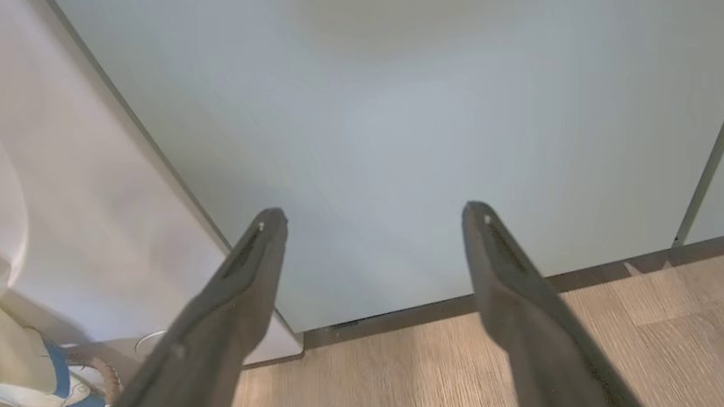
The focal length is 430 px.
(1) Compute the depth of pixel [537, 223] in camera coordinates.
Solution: around 39.5 centimeters
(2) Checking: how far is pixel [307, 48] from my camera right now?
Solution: around 24.6 centimeters
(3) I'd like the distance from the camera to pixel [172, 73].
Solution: around 25.0 centimeters
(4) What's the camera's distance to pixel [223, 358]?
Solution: around 7.6 centimeters
